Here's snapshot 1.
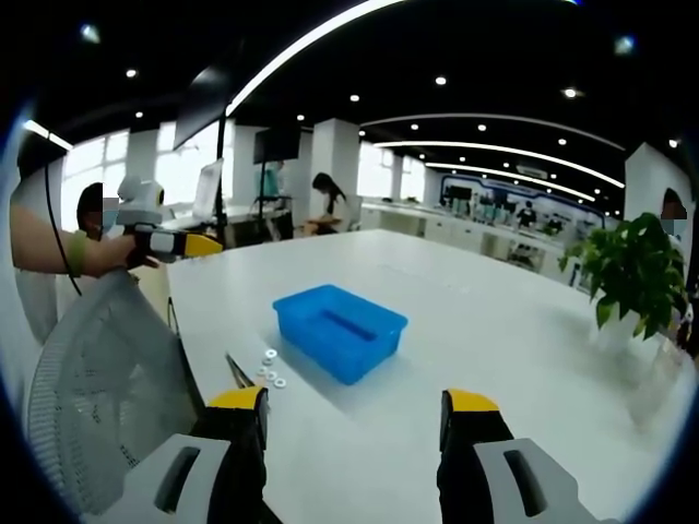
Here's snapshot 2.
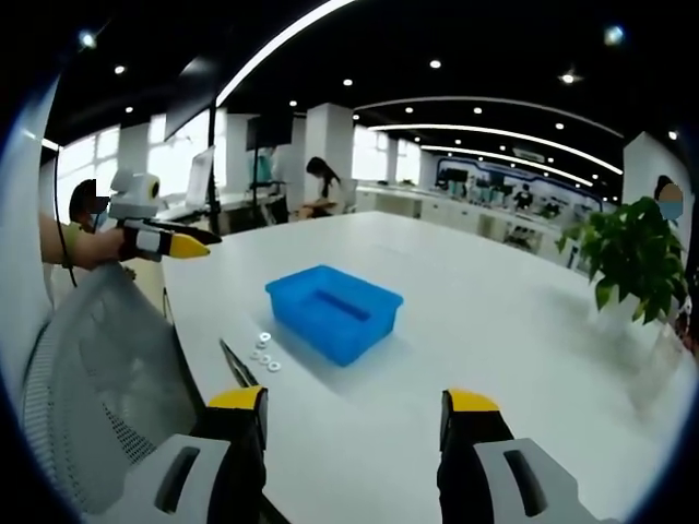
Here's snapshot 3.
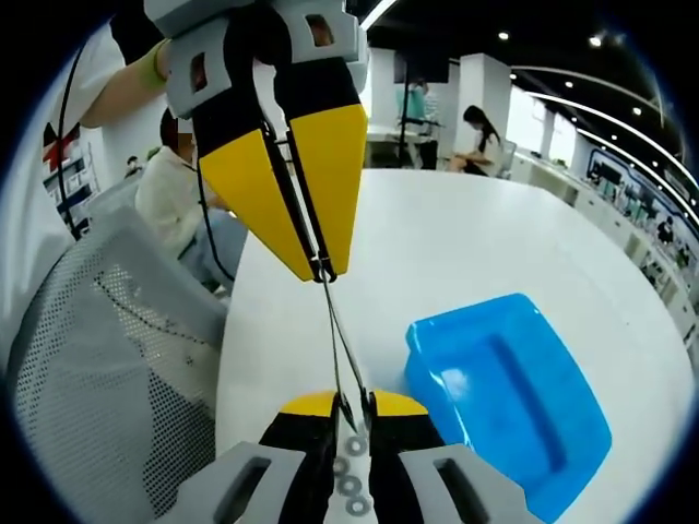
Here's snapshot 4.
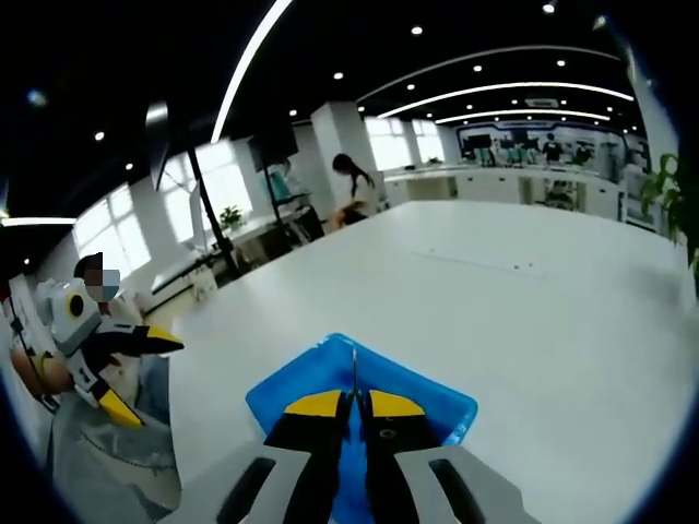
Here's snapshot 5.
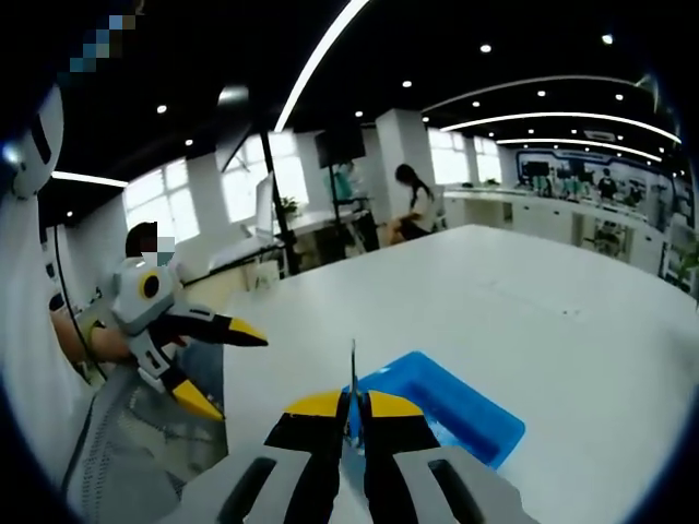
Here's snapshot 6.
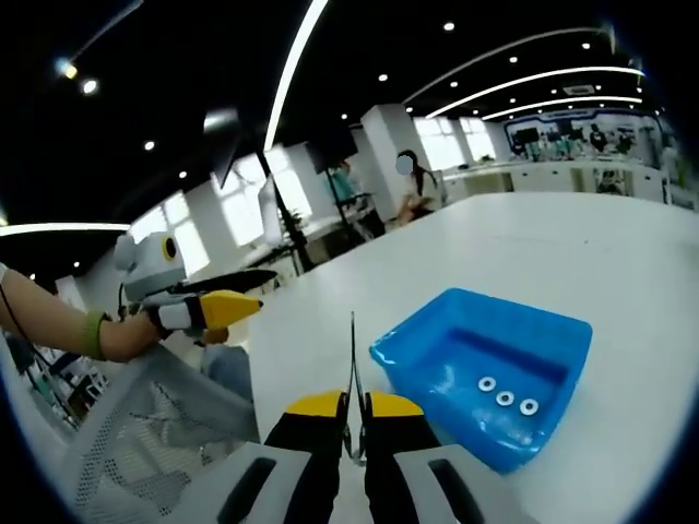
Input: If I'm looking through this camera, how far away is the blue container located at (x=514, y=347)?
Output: About 17.7 cm
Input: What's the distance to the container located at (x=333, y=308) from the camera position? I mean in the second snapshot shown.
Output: About 36.8 cm
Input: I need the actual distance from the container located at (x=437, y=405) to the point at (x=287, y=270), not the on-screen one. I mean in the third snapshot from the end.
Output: About 54.3 cm
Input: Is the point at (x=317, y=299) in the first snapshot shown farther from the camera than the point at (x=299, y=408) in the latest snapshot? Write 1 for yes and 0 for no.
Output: 1
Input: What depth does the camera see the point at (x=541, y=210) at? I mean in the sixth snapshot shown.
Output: About 49.9 cm
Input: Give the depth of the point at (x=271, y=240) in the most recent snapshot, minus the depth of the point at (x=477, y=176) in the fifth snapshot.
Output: -411.6 cm
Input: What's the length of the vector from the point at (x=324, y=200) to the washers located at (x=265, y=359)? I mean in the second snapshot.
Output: About 231.6 cm
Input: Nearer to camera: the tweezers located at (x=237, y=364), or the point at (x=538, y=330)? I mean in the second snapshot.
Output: The tweezers located at (x=237, y=364)
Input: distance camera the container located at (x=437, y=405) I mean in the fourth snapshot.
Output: About 15.3 cm
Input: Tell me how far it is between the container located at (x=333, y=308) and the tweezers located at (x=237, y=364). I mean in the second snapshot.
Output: About 17.6 cm
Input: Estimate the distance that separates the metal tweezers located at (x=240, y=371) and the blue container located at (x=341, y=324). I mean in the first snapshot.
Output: About 18.1 cm
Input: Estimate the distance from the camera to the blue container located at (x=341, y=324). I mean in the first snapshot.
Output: About 38.0 cm
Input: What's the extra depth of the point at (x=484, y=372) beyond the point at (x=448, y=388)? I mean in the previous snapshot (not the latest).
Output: About 4.7 cm
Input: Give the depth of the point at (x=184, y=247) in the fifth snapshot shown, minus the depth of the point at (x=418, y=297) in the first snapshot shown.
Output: 287.9 cm
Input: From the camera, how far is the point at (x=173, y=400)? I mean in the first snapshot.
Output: About 18.9 cm
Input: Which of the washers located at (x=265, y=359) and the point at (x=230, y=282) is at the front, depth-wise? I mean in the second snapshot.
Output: The washers located at (x=265, y=359)
